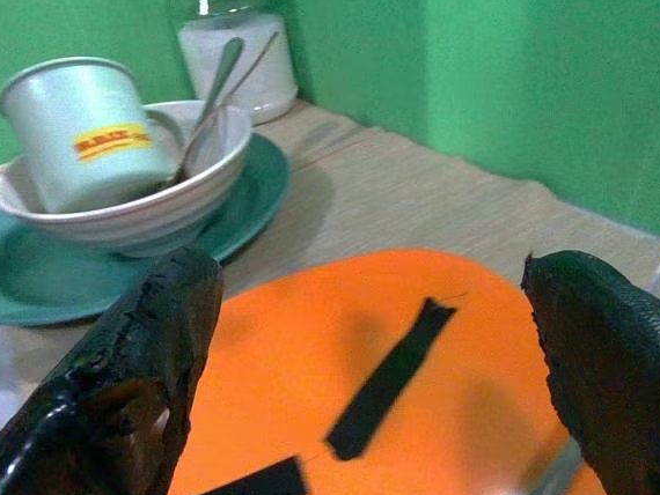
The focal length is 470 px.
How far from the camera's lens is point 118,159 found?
262mm

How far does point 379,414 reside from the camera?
0.199m

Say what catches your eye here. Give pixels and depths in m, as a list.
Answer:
- yellow label [85,138]: 0.258 m

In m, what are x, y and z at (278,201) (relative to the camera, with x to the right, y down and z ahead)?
(-0.031, -0.028, 0.285)

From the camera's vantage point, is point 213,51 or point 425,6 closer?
point 425,6

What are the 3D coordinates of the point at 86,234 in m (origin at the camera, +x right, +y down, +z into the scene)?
(-0.129, -0.007, 0.249)

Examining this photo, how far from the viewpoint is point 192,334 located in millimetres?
82

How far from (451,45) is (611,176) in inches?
5.18

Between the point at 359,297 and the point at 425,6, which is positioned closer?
the point at 359,297

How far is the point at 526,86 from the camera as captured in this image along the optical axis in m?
0.273

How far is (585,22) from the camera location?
228 millimetres

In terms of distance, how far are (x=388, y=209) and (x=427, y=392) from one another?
0.146m

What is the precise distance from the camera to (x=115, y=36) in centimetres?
44.5

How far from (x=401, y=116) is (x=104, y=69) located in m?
0.219

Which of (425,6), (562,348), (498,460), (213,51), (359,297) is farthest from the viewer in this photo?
(213,51)

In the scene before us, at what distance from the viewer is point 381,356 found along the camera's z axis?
0.219 metres

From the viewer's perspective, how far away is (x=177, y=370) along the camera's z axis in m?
0.074

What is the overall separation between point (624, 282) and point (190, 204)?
0.696ft
